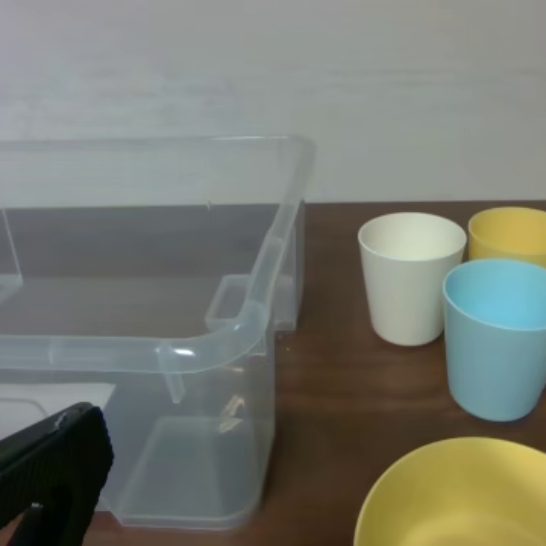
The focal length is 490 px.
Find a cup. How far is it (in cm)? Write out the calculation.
Position in the image: (511, 301)
Edges: (510, 260), (510, 419)
Span in the image = 419 - 260 = 159 px
Real span ≈ 9.9 cm
Distance = focal length × real span / span in the image = 490 × 9.9 / 159 = 30.5 cm
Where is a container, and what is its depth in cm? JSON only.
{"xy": [79, 272], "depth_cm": 46.3}
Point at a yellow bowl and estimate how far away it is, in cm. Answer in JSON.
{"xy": [473, 492], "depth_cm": 24.9}
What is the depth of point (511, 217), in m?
0.386
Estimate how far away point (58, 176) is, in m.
0.412
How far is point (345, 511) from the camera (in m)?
0.261
